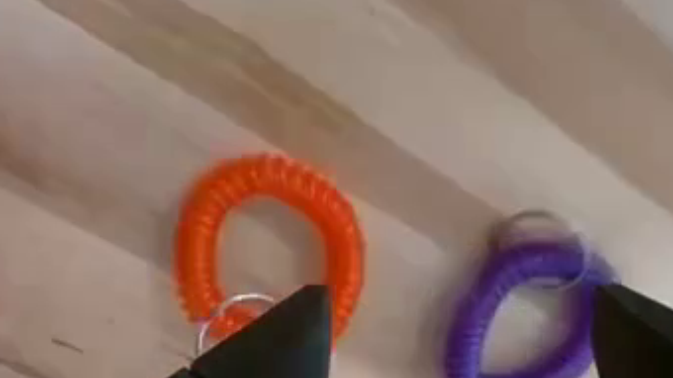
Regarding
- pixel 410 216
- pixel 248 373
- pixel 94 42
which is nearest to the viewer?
pixel 248 373

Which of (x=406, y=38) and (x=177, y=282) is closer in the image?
(x=406, y=38)

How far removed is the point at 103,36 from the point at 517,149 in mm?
101

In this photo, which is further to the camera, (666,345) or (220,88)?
(220,88)

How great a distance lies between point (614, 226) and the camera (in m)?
0.173

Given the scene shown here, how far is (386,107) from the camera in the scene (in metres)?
0.156

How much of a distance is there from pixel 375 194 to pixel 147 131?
5.6cm

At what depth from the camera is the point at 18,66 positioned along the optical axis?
0.148 meters

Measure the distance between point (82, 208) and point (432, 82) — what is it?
0.292 ft

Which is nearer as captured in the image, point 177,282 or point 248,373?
point 248,373

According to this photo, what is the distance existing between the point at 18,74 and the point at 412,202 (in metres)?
0.095

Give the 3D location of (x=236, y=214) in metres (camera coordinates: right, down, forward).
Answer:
(-0.024, 0.006, 0.164)

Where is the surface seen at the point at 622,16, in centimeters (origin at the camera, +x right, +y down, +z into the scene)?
(7.0, -4.2, 15.1)

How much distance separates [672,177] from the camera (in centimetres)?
16.8

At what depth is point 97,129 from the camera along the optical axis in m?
0.154

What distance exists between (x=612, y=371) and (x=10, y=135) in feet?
0.443

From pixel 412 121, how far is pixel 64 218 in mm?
87

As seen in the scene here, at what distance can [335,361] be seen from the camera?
0.183m

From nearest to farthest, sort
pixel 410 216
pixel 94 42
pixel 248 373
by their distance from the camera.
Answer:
pixel 248 373
pixel 94 42
pixel 410 216

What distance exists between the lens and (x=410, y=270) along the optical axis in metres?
0.174

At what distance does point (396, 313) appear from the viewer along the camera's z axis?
17.9 cm

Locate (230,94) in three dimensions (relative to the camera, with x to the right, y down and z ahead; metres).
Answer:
(-0.024, -0.022, 0.152)

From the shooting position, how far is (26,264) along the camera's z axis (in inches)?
6.52
